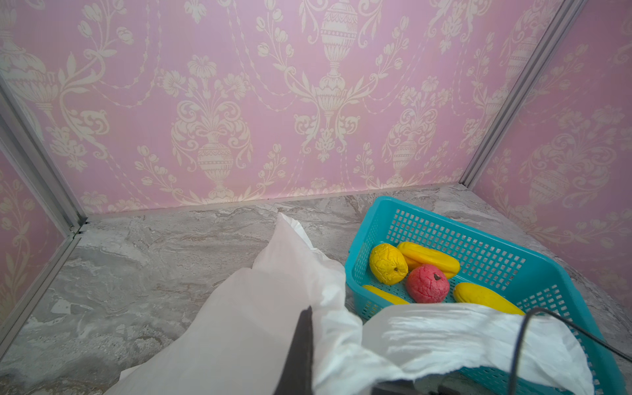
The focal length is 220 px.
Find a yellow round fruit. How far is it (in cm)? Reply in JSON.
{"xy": [387, 262], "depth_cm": 45.1}
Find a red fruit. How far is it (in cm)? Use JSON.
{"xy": [426, 283], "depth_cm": 42.5}
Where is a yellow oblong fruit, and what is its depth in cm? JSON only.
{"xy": [468, 292], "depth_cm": 43.2}
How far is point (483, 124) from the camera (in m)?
0.754
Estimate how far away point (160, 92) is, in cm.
45.0
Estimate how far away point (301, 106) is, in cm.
54.9
